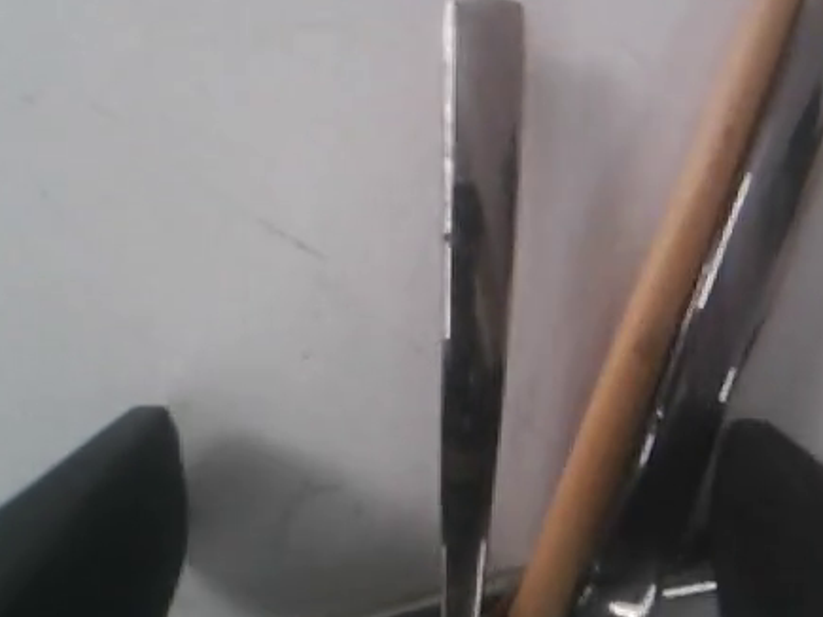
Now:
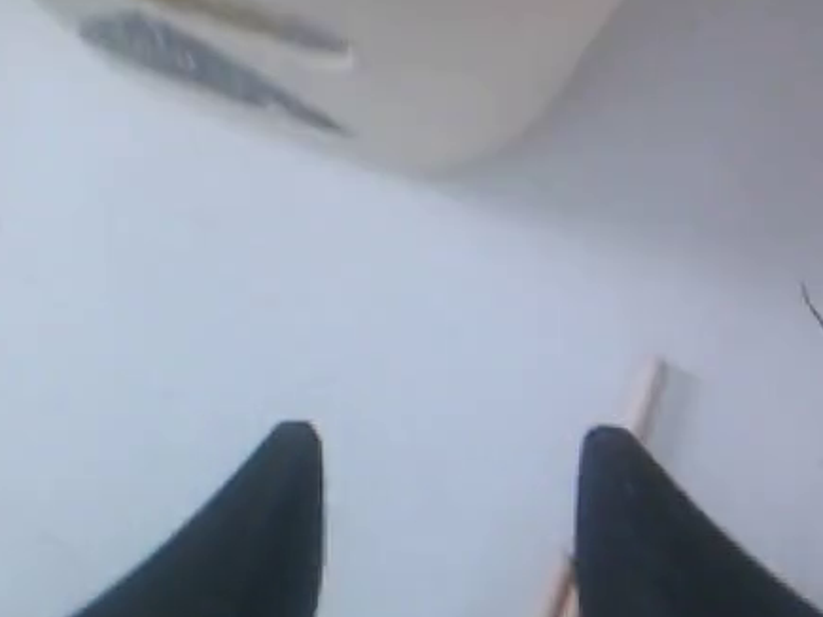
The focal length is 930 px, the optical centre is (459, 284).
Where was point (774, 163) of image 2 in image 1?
out of view
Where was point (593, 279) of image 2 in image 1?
out of view
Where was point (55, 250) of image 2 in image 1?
out of view
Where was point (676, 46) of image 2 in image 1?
out of view
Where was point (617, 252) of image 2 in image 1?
out of view
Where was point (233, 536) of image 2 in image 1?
on the gripper
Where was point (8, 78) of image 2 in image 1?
out of view
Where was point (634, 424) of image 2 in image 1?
out of view
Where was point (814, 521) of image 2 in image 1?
out of view
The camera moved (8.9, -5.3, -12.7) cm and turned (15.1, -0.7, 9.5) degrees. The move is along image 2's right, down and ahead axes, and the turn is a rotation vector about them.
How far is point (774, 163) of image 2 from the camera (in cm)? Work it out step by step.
Same point in image 1: out of view, so can't triangulate
Depth by eye ≈ 30.7 cm
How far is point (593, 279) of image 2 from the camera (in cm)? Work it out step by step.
Same point in image 1: out of view, so can't triangulate
Depth by eye ≈ 29.3 cm
